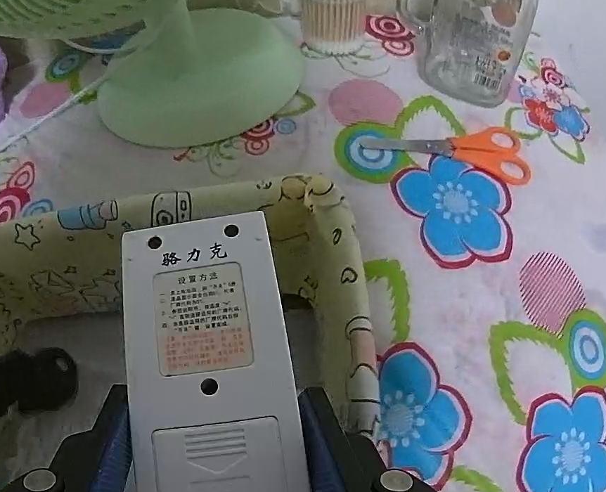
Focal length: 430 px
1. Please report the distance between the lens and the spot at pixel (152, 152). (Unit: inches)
I'd estimate 11.7 inches.
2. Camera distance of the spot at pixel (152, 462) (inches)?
3.5 inches or so.
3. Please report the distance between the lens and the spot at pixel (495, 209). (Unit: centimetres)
Estimated at 27.1 centimetres.
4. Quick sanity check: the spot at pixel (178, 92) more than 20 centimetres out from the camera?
Yep.
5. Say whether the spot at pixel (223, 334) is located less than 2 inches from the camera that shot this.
Nope.
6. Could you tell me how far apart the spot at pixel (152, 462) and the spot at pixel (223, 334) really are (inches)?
Roughly 1.5 inches in a straight line.
